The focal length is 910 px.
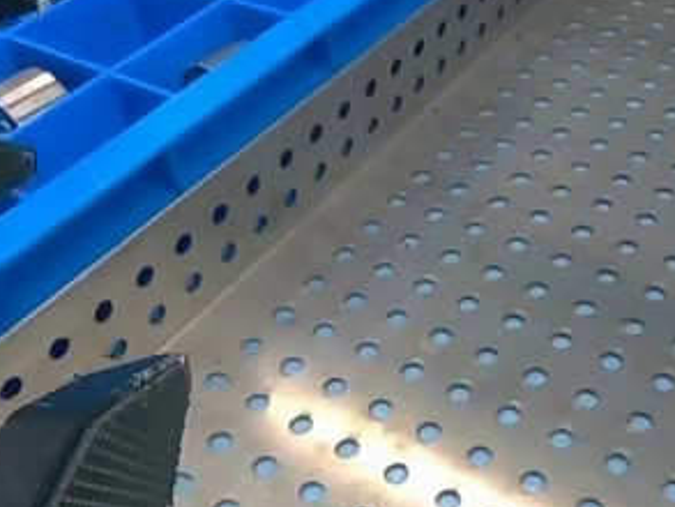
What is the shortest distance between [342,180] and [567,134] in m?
0.09

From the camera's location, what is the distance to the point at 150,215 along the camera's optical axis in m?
0.27

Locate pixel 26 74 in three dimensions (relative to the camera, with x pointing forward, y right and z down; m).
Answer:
(0.326, -0.107, -0.062)

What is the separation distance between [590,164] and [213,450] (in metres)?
0.17

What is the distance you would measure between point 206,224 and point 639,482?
0.14 m

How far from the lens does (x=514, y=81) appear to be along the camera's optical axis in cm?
37.1

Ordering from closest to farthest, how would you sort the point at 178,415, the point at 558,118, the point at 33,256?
the point at 178,415 < the point at 33,256 < the point at 558,118

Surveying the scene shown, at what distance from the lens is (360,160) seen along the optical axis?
0.34 meters

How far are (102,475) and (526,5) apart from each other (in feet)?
1.21

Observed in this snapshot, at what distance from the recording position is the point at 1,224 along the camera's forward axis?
228mm

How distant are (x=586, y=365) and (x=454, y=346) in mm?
38

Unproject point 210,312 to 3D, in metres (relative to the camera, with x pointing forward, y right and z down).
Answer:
(0.288, -0.039, 0.018)

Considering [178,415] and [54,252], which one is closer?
[178,415]

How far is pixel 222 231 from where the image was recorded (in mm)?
283

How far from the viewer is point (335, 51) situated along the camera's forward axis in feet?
1.03

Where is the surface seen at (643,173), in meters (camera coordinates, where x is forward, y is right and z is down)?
(0.320, 0.109, -0.028)

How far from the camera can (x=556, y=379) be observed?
10.10 inches

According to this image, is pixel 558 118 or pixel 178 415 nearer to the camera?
pixel 178 415

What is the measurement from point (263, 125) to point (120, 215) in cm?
6.2

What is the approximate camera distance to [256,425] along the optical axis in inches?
10.04

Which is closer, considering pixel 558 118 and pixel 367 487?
pixel 367 487

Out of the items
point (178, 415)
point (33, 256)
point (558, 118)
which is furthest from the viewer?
point (558, 118)

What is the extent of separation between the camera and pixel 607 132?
34.1 cm
